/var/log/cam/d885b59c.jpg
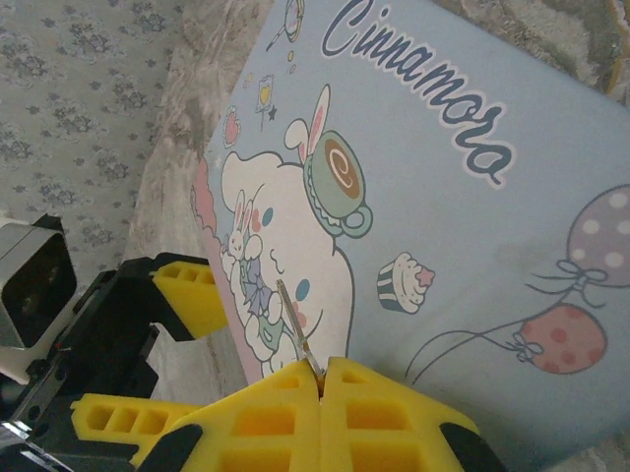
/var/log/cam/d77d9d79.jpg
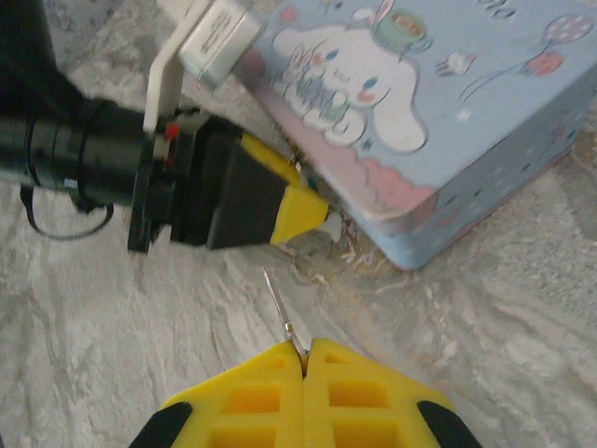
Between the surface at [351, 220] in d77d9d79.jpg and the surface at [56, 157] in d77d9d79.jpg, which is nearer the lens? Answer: the surface at [56, 157] in d77d9d79.jpg
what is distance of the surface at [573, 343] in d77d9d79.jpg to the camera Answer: 0.169 meters
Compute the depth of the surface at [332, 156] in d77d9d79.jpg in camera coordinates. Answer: 0.172 meters
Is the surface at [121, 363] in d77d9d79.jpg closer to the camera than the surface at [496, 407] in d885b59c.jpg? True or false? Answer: false
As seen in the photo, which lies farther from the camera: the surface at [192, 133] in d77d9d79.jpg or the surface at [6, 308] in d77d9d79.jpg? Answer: the surface at [6, 308] in d77d9d79.jpg
